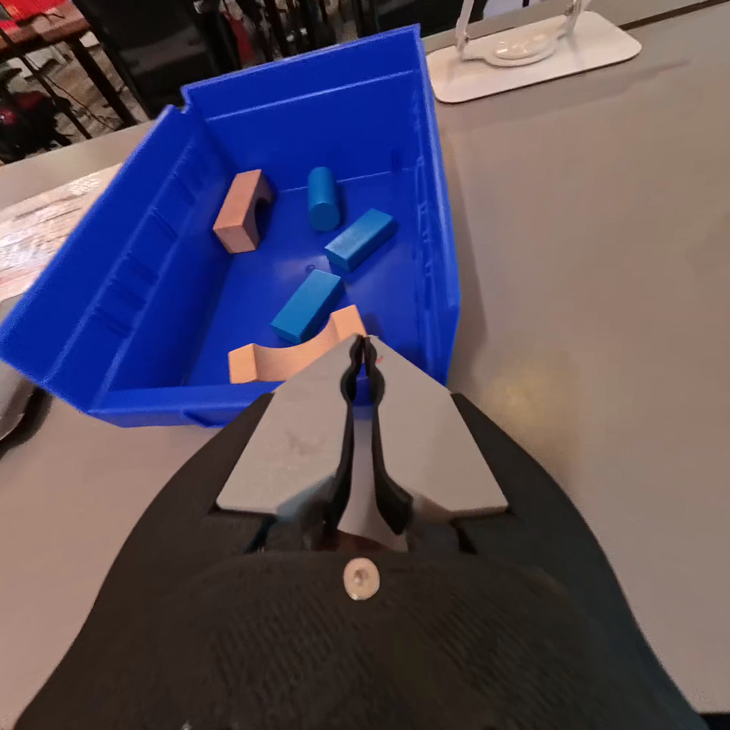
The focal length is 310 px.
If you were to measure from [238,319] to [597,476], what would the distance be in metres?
0.269

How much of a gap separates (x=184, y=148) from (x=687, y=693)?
0.450m

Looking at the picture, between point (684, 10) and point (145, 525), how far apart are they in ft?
2.302

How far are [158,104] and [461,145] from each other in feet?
6.940

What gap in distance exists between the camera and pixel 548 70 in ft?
1.180

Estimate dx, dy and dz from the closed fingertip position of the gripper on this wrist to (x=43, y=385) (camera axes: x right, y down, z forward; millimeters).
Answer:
(-168, 25, 8)

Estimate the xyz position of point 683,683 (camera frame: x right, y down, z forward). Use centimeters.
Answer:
(12.4, 12.4, 12.0)

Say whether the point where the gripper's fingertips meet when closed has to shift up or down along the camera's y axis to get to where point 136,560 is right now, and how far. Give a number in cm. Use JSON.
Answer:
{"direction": "down", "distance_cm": 5.0}

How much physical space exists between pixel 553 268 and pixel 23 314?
32.6 cm

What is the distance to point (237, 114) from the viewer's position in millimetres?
287

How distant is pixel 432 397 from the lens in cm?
9.4

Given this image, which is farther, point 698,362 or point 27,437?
point 27,437

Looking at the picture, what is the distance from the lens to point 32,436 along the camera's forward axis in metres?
0.247

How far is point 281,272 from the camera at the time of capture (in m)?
0.282

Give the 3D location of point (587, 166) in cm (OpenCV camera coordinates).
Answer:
(19.8, -17.7, 27.3)

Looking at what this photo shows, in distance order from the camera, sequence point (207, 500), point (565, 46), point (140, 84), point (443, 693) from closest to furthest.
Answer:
point (443, 693)
point (207, 500)
point (565, 46)
point (140, 84)

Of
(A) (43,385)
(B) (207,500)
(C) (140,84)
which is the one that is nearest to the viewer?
(B) (207,500)

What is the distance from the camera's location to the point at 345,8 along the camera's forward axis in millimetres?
3020

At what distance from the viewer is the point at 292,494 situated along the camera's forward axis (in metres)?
0.066

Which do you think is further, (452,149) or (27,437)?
(452,149)

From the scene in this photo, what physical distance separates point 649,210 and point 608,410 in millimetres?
177

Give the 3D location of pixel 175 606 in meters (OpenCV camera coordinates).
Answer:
(-0.029, 0.037, 0.046)

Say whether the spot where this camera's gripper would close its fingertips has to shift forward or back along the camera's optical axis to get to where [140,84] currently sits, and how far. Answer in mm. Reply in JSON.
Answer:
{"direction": "forward", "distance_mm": 1397}

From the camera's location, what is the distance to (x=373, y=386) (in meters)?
0.114

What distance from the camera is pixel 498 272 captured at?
235mm

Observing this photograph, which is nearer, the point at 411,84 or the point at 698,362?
the point at 698,362

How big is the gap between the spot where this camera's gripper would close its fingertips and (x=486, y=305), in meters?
0.117
